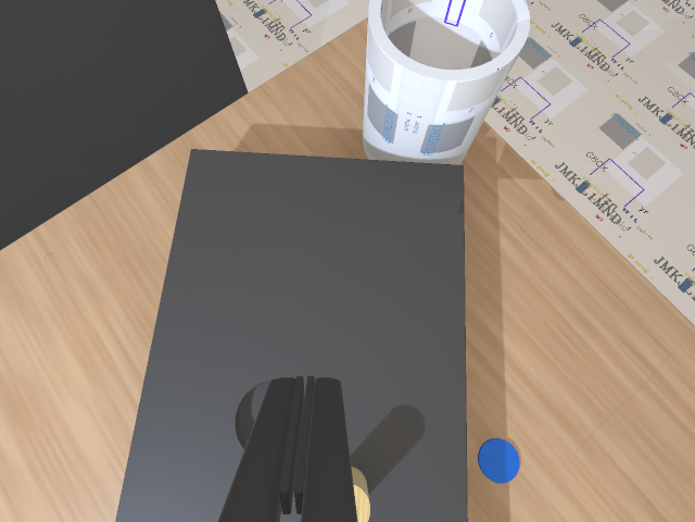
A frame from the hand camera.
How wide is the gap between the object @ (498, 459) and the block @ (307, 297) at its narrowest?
15 mm.

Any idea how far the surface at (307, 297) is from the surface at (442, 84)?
103 mm.

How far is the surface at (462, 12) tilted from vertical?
0 degrees.

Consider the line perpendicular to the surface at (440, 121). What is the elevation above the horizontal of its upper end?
0 degrees.

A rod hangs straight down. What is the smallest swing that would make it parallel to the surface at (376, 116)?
0 degrees.

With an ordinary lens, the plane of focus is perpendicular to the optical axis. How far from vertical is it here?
74 degrees.

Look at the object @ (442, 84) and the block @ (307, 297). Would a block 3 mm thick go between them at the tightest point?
Yep.

